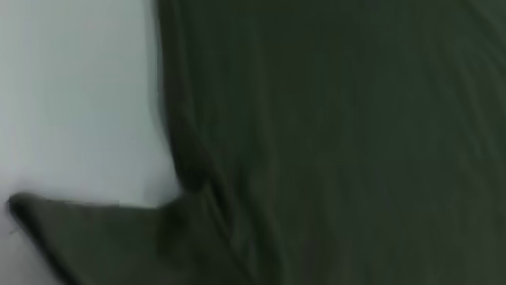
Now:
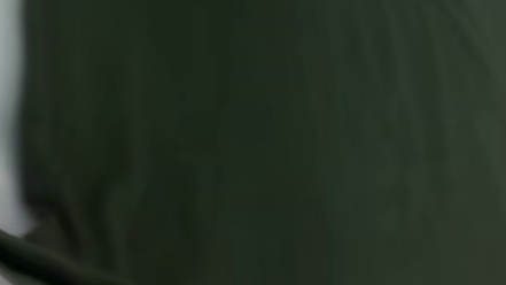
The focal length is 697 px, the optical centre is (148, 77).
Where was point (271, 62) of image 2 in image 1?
[372, 81]
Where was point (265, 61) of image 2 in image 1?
[367, 79]
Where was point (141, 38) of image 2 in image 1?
[261, 41]
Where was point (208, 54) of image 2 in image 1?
[318, 65]
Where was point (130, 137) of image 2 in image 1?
[263, 126]
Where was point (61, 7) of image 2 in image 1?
[191, 4]
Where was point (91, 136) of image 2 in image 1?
[229, 119]
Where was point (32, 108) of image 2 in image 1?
[176, 87]
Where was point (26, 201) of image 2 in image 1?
[179, 171]
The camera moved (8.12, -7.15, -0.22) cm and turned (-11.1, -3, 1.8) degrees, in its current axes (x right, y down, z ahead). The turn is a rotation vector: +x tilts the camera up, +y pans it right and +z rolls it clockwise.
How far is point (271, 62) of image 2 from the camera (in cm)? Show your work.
Same point in image 1: (372, 81)
Lens distortion: small
With the camera's turn undone = (372, 81) rotated by (11.1, 3, -1.8) degrees = (416, -65)
Parallax in x = 416 − 271 = 145 px
Pixels from centre = 416 − 148 = 268 px
Depth = (focal length × move right − pixels from centre × move ahead) / parallax = (697 × 8.12 − 268 × (-0.22)) / 145 = (5659.64 − (-58.96)) / 145 = 5718.6 / 145 = 39.4 cm
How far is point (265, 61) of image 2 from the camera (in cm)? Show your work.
Same point in image 1: (367, 79)
Lens distortion: small
With the camera's turn undone = (367, 79) rotated by (11.1, 3, -1.8) degrees = (410, -67)
Parallax in x = 410 − 265 = 145 px
Pixels from centre = 410 − 148 = 262 px
Depth = (focal length × move right − pixels from centre × move ahead) / parallax = (697 × 8.12 − 262 × (-0.22)) / 145 = (5659.64 − (-57.64)) / 145 = 5717.28 / 145 = 39.4 cm
